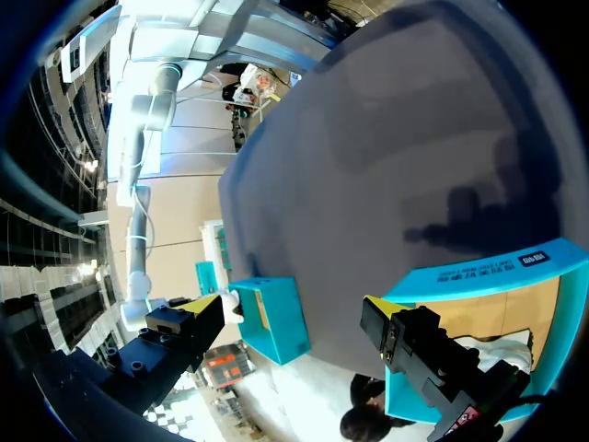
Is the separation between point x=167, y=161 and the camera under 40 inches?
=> No.
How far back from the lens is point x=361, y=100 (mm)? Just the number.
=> 380
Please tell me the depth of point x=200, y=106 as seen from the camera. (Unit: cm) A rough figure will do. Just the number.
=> 236
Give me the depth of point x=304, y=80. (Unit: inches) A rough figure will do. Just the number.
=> 20
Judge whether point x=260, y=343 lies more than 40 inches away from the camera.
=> No.
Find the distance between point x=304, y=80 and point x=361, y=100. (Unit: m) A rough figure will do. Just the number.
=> 0.26
